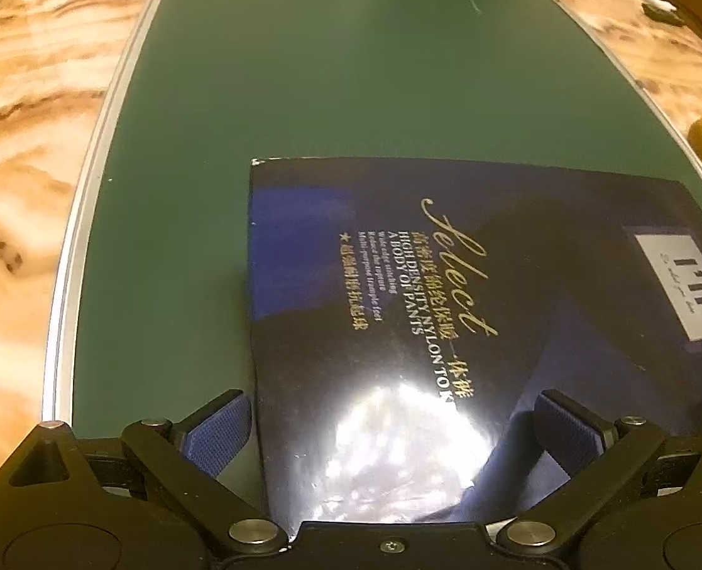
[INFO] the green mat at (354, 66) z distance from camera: 37.6 cm
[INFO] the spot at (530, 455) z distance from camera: 13.3 cm
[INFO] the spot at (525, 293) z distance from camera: 16.7 cm
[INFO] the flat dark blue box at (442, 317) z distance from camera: 15.9 cm
